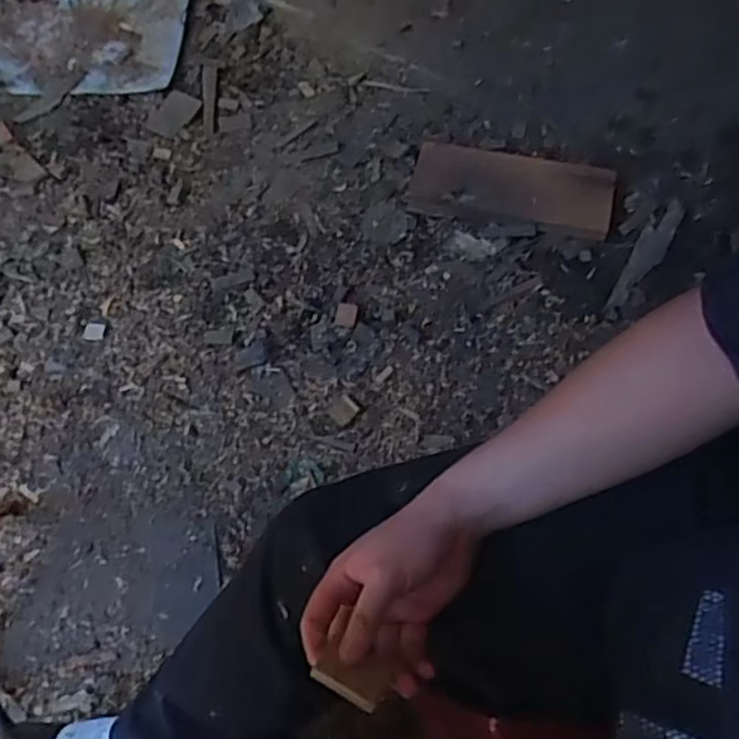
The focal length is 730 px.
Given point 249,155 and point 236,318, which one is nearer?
point 236,318

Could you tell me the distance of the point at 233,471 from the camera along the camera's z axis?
45.11 inches

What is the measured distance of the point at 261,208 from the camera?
54.13 inches

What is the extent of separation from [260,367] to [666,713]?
90.1 cm

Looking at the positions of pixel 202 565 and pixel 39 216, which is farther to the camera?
pixel 39 216

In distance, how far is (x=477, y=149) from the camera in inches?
53.47

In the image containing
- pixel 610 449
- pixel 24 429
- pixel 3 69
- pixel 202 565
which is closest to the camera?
pixel 610 449

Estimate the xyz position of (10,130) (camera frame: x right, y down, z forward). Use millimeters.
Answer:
(-751, -500, 1526)

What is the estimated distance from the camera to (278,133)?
146.5cm

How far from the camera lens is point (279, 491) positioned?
1.132 meters

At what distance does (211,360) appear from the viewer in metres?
1.242

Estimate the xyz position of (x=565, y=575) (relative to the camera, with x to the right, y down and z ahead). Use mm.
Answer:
(136, 143, 506)

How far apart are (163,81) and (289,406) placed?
849mm

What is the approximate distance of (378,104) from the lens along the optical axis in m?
1.454

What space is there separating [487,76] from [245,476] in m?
0.905

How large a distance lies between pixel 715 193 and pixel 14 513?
127.8 cm

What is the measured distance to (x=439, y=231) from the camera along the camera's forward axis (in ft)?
4.300

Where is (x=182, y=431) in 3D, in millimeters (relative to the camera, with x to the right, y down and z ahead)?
(-301, 100, 1172)

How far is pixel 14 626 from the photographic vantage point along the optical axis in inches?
41.09

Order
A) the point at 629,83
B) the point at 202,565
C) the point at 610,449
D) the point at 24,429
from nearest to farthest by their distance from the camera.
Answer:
the point at 610,449
the point at 202,565
the point at 24,429
the point at 629,83

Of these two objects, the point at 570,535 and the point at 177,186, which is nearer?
the point at 570,535

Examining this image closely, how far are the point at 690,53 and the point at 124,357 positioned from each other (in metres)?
1.180

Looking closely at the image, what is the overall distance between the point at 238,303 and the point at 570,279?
1.901 ft
